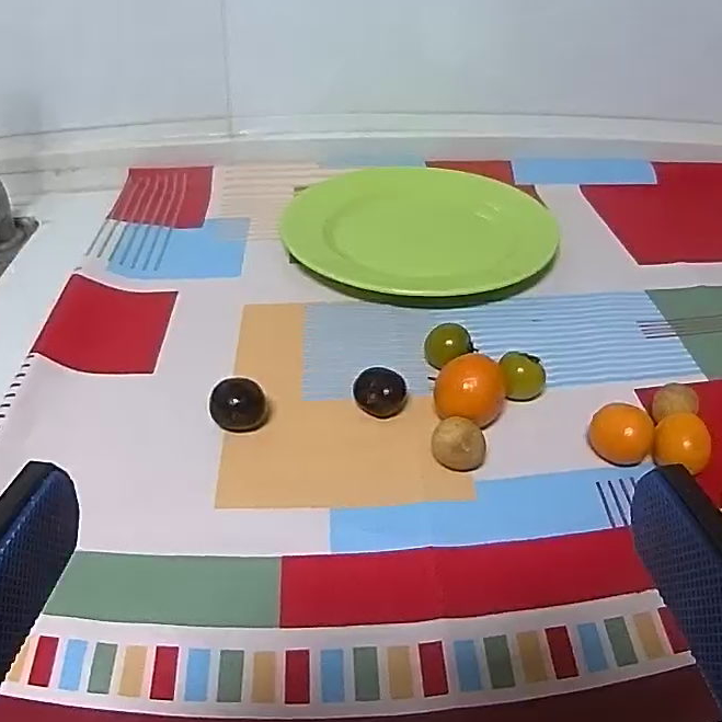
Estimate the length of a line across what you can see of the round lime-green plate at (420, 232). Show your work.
True span ≈ 21.8 cm
Edge pixels: (279, 233), (559, 233)
Span in pixels = 559 − 279 = 280 px
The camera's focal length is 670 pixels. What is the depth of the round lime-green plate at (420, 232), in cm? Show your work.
Distance = focal length × true span / span in pixels = 670 × 21.8 / 280 = 52.2 cm
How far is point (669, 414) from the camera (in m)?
0.320
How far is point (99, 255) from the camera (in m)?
0.496
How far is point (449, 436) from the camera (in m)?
0.321
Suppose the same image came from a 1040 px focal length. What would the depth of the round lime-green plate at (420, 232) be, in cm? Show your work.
Distance = focal length × true span / span in pixels = 1040 × 21.8 / 280 = 81.0 cm
